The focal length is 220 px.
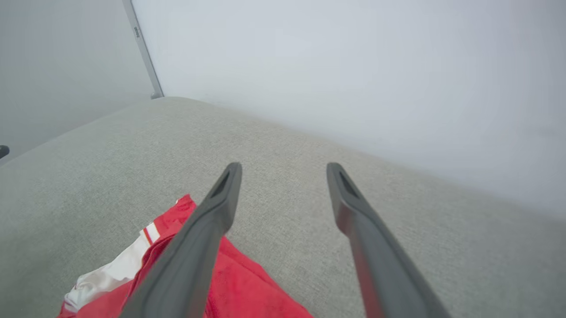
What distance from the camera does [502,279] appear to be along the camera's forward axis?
211 mm

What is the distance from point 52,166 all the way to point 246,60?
51.3 centimetres

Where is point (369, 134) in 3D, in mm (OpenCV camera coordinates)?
(218, -55, 538)

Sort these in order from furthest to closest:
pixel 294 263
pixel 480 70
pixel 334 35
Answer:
pixel 334 35 → pixel 480 70 → pixel 294 263

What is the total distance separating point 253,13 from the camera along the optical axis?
0.555m

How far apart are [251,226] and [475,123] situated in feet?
1.491

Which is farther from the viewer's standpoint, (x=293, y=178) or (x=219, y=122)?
(x=219, y=122)

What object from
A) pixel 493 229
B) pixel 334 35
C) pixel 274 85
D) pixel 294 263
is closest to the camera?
pixel 294 263

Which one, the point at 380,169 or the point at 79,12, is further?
the point at 79,12

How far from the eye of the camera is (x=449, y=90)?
15.78 inches

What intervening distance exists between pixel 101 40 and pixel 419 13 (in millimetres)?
1019

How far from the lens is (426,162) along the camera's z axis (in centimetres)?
49.2

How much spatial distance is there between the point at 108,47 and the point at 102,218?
32.98 inches

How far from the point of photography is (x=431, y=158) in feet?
1.576

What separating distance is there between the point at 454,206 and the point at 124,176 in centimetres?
50.0

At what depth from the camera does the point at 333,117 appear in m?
0.570

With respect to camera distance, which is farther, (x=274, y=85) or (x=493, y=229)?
(x=274, y=85)

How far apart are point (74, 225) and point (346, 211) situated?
0.369 metres

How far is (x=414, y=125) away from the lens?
46.7 cm

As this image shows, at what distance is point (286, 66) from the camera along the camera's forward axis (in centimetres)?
57.7

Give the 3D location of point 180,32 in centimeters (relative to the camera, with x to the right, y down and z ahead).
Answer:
(-35.7, -43.5, 75.5)

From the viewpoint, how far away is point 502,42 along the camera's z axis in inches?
12.87

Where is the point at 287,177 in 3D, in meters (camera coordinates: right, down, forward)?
(0.010, 0.034, 0.336)
